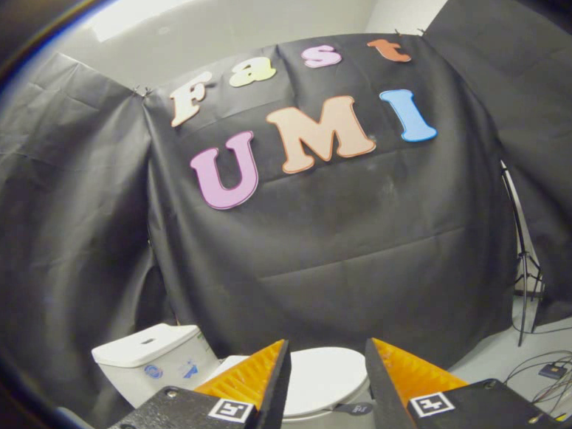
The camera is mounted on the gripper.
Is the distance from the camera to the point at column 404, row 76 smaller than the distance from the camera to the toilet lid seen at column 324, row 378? no
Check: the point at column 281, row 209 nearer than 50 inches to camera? yes
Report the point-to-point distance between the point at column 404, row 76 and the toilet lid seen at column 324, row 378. 51.4 inches
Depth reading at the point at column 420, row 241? 26.2 inches
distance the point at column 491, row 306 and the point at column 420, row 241 18.9 inches
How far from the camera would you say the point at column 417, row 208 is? 27.2 inches
